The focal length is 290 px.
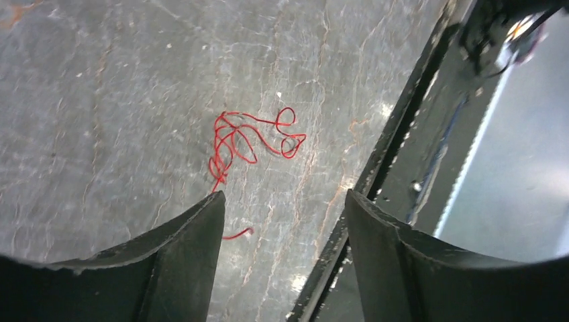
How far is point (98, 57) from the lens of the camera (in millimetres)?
198

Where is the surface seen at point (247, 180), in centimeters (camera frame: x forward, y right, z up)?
(25.5, -3.6, -1.7)

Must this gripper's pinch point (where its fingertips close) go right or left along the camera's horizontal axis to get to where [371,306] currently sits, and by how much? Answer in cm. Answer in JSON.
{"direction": "right", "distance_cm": 3.3}

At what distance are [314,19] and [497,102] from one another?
0.317m

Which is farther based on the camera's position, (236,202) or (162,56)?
(236,202)

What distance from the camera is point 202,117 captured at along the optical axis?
0.765ft

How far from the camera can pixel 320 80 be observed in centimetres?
28.0

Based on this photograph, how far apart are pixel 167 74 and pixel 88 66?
0.050 meters

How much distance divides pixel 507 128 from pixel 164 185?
481 mm

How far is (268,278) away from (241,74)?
188 mm

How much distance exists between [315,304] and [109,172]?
0.231 m

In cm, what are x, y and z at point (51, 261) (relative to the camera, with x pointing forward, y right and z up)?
(20.1, -16.7, -7.1)

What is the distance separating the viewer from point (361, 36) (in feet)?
0.979

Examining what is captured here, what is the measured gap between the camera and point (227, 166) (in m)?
0.245

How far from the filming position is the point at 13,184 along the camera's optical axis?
0.183 meters

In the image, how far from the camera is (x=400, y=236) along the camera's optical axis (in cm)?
8.8

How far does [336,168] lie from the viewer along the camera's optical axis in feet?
0.976

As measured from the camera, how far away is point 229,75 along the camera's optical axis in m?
0.240

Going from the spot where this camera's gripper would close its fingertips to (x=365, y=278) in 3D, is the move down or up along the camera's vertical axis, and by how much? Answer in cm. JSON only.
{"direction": "down", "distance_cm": 2.7}

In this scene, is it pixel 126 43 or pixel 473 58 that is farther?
pixel 473 58

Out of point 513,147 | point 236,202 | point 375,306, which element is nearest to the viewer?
point 375,306

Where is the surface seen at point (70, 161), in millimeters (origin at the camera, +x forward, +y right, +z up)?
(195, -149, 0)

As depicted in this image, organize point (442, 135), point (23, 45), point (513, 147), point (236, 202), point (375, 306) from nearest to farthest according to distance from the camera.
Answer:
1. point (375, 306)
2. point (23, 45)
3. point (236, 202)
4. point (442, 135)
5. point (513, 147)

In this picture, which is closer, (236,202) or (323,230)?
(236,202)

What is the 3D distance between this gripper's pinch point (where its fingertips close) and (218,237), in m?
0.038

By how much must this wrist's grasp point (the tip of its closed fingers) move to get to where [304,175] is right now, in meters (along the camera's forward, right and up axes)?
(0.132, 0.018, 0.006)

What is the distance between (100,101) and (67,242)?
100 millimetres
